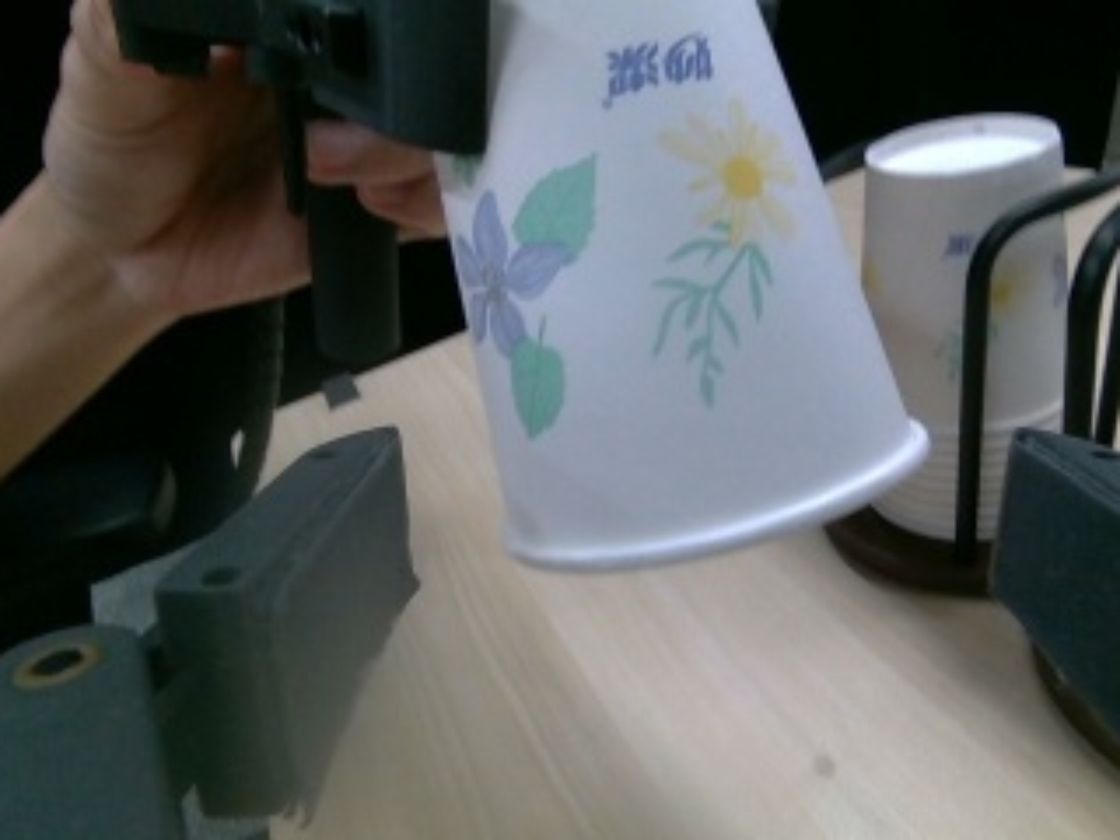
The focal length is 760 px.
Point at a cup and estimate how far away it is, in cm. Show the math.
Location: (701, 428)
Edges: (465, 302), (837, 234)
Size in pixels = sqrt((837 - 465)^2 + (302 - 234)^2) = 378 px
Physical size: about 5.2 cm
Depth = focal length * physical size / size in pixels = 760 * 5.2 / 378 = 10.5 cm
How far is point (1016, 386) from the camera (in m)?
0.227
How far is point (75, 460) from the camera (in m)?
0.390
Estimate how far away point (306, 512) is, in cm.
7.6
